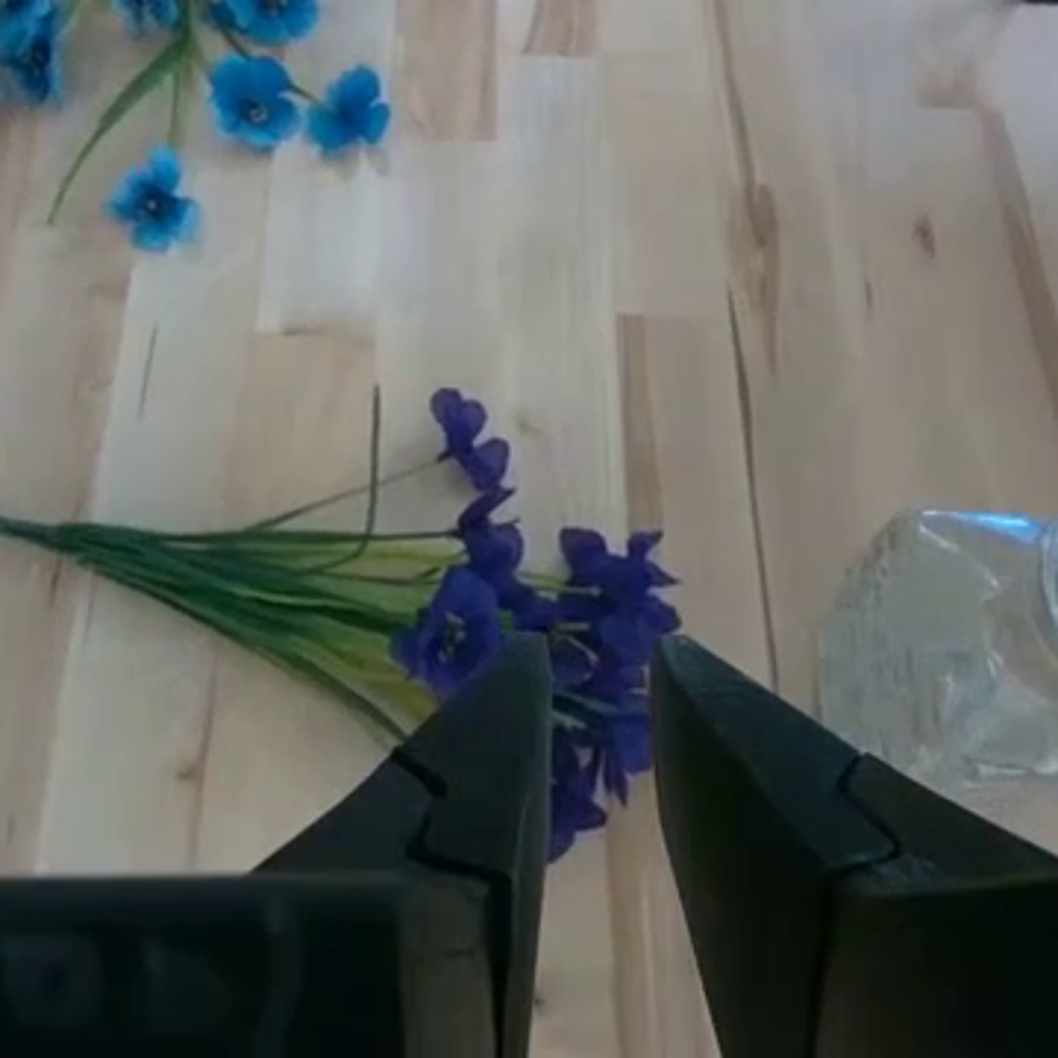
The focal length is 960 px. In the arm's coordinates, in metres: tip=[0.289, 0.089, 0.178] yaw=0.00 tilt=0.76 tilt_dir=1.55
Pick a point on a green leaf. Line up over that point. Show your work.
Green leaf: at (166, 63)
Going straight down, the gripper lands at: (552, 831)
Gap right in the picture: about -0.152 m
Gap up in the picture: about 0.285 m
Picture right, in the arm's axes = (cos(yaw), sin(yaw)) = (cos(0.00), sin(0.00)) = (1.000, 0.000)
Picture up, in the arm's axes = (-sin(yaw), cos(yaw)) = (0.000, 1.000)
Move = gap right * picture right + gap up * picture up = -0.152 * (1.000, 0.000) + 0.285 * (0.000, 1.000) = (-0.152, 0.285) m
Goal = tip + move = (0.289, 0.089) + (-0.152, 0.285) = (0.137, 0.374) m
Length of the move = sqrt((-0.152)^2 + 0.285^2) = 0.323 m
Lined up before the move (within 0.02 m)? 0.323 >= 0.02, so no
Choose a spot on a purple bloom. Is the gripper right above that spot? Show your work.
Purple bloom: at (459, 412)
Going straight down, the gripper lands at: (552, 831)
Gap right in the picture: about -0.032 m
Gap up in the picture: about 0.136 m
Picture right, in the arm's axes = (cos(yaw), sin(yaw)) = (cos(0.00), sin(0.00)) = (1.000, 0.000)
Picture up, in the arm's axes = (-sin(yaw), cos(yaw)) = (0.000, 1.000)
Move = gap right * picture right + gap up * picture up = -0.032 * (1.000, 0.000) + 0.136 * (0.000, 1.000) = (-0.032, 0.136) m
Goal = tip + move = (0.289, 0.089) + (-0.032, 0.136) = (0.257, 0.225) m
Length of the move = sqrt((-0.032)^2 + 0.136^2) = 0.140 m
Lined up (within 0.02 m)? 0.140 >= 0.02, so no
